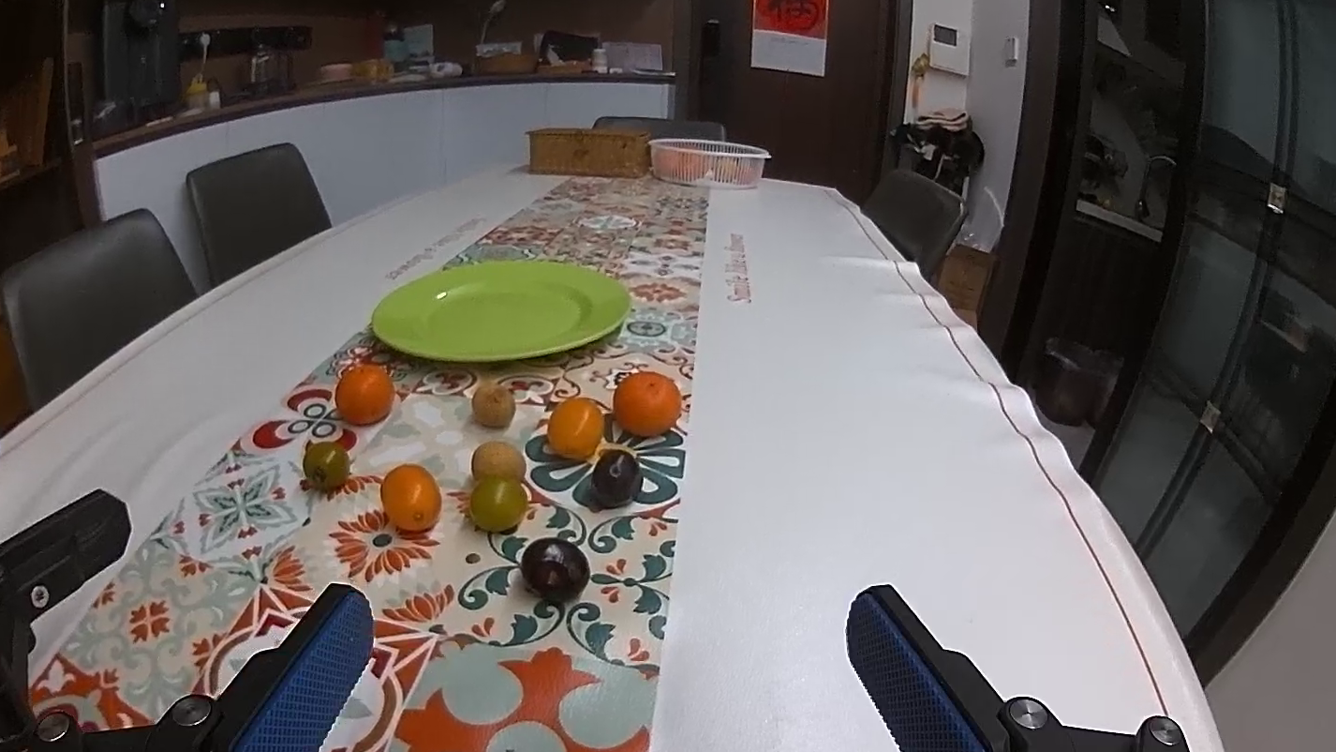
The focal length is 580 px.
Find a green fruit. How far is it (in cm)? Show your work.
Pixel: (500, 500)
Edges: (469, 504), (527, 504)
Span in pixels = 527 - 469 = 58 px
Actual span ~ 2.8 cm
Depth = focal length * actual span / span in pixels = 580 * 2.8 / 58 = 28.0 cm
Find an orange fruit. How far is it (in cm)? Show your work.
Pixel: (646, 402)
Edges: (613, 404), (682, 404)
Span in pixels = 682 - 613 = 69 px
Actual span ~ 4.1 cm
Depth = focal length * actual span / span in pixels = 580 * 4.1 / 69 = 34.5 cm
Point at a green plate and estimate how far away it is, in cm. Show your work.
Pixel: (490, 309)
Edges: (372, 320), (629, 302)
Span in pixels = sqrt((629 - 372)**2 + (320 - 302)**2) = 258 px
Actual span ~ 21.9 cm
Depth = focal length * actual span / span in pixels = 580 * 21.9 / 258 = 49.2 cm
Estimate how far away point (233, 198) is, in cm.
101.3
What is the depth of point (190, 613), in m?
0.214
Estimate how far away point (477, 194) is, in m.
1.011
